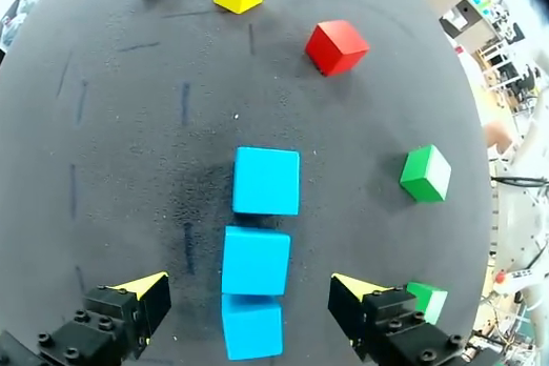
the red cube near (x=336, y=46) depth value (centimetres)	11.0
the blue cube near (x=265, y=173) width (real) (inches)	1.2
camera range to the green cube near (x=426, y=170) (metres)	0.114
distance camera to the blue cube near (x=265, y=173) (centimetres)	10.0
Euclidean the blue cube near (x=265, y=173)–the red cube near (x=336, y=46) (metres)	0.098
